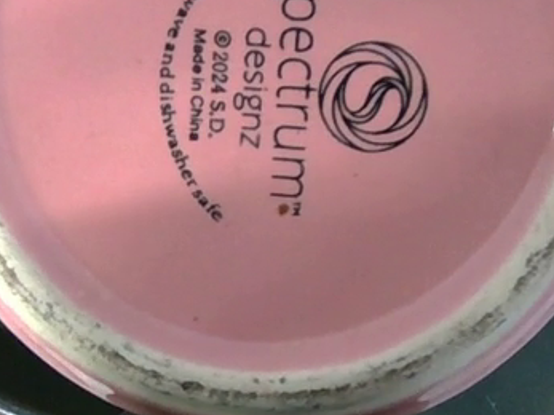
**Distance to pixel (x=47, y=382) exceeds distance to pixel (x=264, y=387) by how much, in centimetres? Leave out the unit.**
10.8

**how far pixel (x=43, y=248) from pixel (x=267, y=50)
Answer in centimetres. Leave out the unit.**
3.3

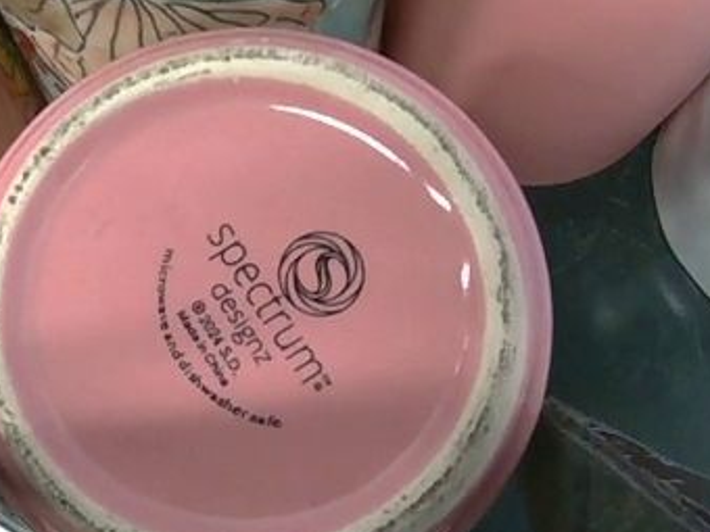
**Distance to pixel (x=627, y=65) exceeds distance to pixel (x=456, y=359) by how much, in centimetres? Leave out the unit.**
6.6

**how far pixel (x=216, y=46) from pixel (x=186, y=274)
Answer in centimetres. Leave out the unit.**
3.3

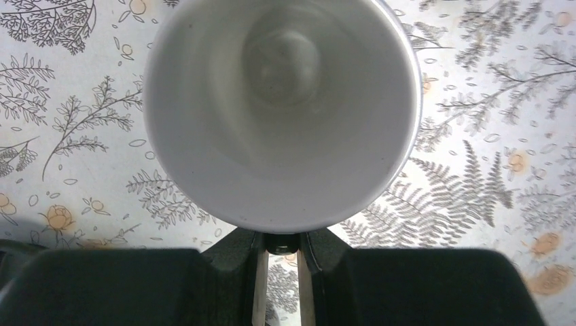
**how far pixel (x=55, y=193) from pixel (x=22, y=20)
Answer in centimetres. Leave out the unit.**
11.0

